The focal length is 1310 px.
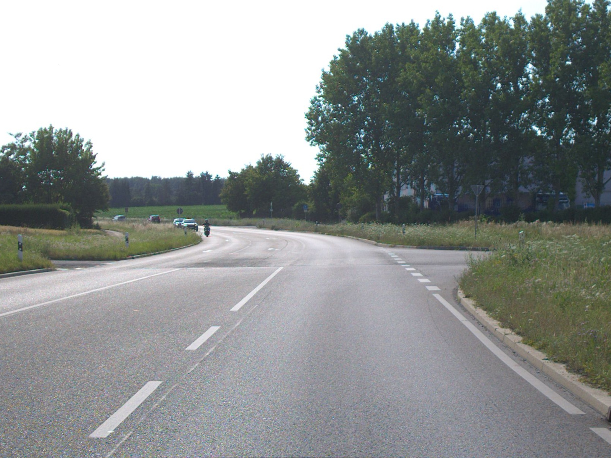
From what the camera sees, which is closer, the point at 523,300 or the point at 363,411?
the point at 363,411

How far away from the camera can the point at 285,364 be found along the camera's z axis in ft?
44.7

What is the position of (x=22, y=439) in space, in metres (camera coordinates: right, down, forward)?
(-1.94, 1.43, 8.96)

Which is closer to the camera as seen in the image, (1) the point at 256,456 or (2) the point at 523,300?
(1) the point at 256,456

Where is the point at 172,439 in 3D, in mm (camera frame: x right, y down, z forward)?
(-917, 1438, 9001)

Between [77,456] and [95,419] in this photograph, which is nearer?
[77,456]

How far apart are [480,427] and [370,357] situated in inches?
188

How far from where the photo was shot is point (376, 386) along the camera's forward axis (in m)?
11.9

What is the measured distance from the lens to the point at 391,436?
9371mm

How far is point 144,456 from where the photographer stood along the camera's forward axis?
8.34m

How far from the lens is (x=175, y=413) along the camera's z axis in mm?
10208

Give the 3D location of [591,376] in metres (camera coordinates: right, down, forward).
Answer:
(2.58, 1.32, 11.79)

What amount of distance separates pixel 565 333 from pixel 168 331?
5.45 m

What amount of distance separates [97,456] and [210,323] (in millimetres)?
10389

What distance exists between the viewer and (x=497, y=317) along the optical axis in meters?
18.6

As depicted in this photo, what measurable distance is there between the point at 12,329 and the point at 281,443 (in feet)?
30.9

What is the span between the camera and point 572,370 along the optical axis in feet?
41.1

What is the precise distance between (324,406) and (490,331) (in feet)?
24.5

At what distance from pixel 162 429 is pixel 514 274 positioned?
1628 centimetres

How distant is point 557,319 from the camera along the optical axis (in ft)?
53.9

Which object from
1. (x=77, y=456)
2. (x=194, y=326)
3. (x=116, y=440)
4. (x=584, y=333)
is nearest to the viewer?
(x=77, y=456)

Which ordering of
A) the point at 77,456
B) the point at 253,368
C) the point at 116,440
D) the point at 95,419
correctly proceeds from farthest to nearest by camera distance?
1. the point at 253,368
2. the point at 95,419
3. the point at 116,440
4. the point at 77,456

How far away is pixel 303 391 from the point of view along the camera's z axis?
37.6 ft
